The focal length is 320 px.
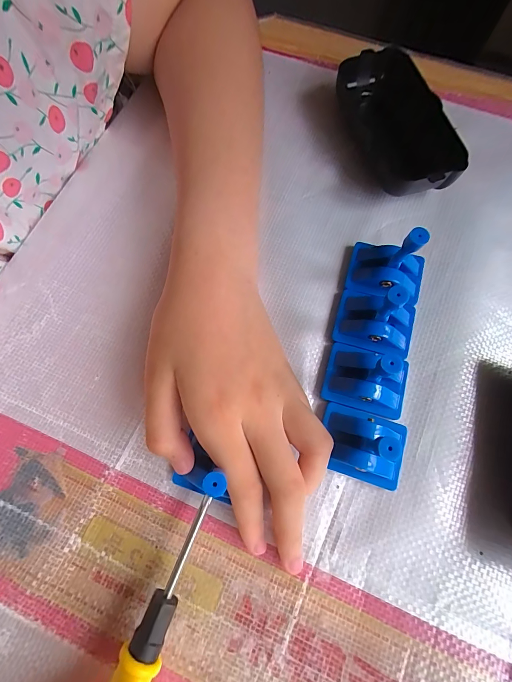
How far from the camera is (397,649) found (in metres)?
0.15

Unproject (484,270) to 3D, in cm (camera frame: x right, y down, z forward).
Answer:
(14.5, -4.4, 20.1)

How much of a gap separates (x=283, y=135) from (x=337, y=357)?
0.17 meters

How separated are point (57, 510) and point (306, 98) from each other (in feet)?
1.05

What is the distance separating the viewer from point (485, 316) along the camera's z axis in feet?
0.63

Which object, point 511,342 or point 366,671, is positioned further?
point 511,342

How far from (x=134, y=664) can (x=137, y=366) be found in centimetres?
13.1

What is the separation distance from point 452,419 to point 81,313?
0.740ft

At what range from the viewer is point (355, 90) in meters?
0.23

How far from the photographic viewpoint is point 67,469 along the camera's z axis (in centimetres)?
17.1

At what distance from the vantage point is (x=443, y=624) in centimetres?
14.9

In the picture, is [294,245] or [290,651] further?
[294,245]

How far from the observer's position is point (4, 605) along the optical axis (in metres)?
0.15

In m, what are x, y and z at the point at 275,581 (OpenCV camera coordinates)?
(0.010, 0.118, 0.156)

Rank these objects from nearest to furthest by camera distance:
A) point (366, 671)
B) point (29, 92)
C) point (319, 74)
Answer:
point (366, 671), point (29, 92), point (319, 74)

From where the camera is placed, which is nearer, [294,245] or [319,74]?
[294,245]

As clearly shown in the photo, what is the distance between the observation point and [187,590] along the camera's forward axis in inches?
6.03

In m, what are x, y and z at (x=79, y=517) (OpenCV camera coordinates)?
(-0.091, 0.091, 0.164)

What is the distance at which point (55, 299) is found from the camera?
0.644 ft

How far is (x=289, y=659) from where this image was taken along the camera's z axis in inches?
5.69

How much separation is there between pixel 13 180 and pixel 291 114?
19.7 cm

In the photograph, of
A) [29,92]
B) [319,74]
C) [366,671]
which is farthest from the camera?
[319,74]

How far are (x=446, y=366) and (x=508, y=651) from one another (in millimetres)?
135
